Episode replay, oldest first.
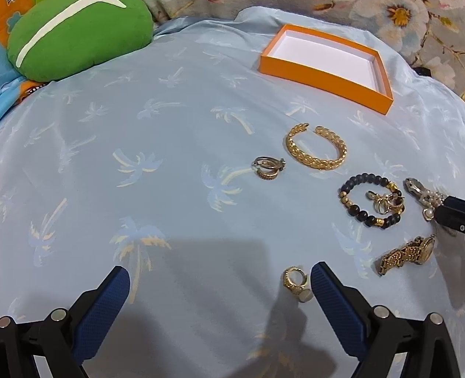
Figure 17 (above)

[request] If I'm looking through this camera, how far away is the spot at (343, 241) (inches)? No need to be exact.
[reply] 6 inches.
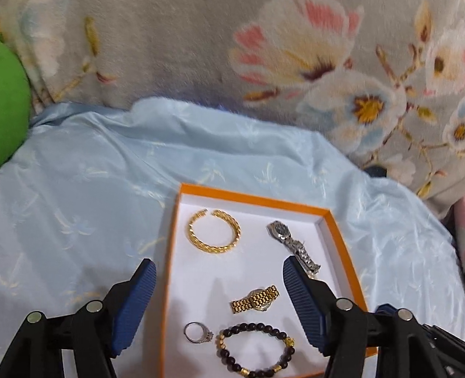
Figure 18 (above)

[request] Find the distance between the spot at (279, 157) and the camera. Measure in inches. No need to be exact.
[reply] 14 inches.
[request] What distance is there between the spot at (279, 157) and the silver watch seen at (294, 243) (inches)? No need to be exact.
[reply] 6 inches.
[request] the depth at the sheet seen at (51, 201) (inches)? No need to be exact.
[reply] 8 inches.
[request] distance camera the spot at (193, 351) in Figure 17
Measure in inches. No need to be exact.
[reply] 4 inches.
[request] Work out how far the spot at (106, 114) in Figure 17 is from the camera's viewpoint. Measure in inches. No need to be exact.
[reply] 9 inches.
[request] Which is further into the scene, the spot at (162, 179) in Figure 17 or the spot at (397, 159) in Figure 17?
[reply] The spot at (397, 159) in Figure 17.
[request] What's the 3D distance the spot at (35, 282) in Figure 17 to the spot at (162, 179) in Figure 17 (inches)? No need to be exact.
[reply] 5 inches.
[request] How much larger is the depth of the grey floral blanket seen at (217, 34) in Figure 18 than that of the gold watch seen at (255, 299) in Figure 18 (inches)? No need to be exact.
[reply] 3 inches.
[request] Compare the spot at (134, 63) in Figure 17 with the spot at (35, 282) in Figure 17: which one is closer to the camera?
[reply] The spot at (35, 282) in Figure 17.
